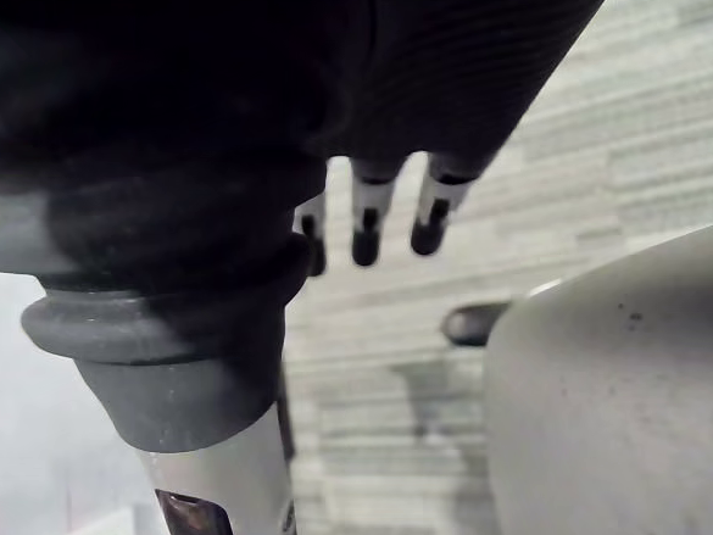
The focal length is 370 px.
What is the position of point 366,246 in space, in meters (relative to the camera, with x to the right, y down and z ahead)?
(0.005, -0.011, 0.194)

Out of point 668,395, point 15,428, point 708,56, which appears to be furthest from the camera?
point 708,56

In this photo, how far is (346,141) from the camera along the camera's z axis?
0.306 ft

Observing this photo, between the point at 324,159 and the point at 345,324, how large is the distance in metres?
0.585

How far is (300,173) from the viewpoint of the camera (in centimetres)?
6.3

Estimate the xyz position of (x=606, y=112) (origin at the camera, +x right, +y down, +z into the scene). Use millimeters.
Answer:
(358, -221, 569)

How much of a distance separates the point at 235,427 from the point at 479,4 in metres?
0.088

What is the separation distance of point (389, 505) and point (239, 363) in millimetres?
629

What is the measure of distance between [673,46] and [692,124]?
120 mm

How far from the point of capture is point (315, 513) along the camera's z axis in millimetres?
614

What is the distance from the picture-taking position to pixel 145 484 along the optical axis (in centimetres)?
39.1

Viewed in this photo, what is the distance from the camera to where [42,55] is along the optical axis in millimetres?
37

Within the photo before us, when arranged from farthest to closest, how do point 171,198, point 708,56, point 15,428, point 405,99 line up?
point 708,56
point 15,428
point 405,99
point 171,198

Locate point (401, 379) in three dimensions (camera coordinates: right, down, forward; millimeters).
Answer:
(73, 184, 600)

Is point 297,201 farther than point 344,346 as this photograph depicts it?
No

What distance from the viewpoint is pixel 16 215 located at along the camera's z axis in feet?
0.161

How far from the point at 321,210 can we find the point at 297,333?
545 mm

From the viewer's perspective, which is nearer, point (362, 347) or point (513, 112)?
point (513, 112)

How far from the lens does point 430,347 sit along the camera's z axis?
0.593m

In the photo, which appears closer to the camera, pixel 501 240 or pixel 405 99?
pixel 405 99

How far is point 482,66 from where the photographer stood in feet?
0.243

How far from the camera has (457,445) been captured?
22.10 inches

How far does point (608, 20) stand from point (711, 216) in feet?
1.054
